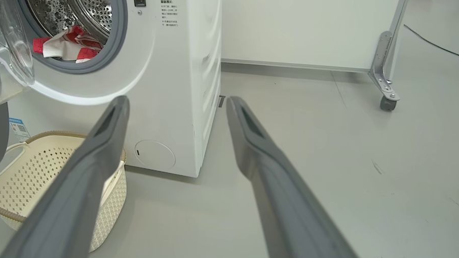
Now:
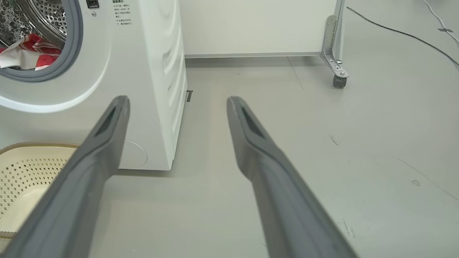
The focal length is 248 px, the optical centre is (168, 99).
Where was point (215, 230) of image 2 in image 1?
[239, 247]
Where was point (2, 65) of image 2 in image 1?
[45, 54]
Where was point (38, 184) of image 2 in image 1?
hidden
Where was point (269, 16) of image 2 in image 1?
[317, 26]
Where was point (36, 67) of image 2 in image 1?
[77, 59]
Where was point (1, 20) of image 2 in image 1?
[47, 10]
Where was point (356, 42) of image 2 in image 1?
[410, 61]
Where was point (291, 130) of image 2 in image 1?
[329, 150]
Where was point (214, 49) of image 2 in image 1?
[252, 56]
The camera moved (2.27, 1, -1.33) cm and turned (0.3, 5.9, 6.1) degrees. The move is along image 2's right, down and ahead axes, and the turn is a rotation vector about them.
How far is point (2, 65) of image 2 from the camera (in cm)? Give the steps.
Match in image 1: (45, 54)
Lens distortion: small
Without the rotation = (45, 54) rotated by (-0.3, -5.9, -6.1) degrees = (7, 68)
Shift in x = 7 - 2 = 5 px, too small to triangulate
Estimated depth ≈ 54.6 cm
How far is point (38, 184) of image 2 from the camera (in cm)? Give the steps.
Match in image 1: hidden, so can't triangulate
Estimated depth ≈ 65.2 cm
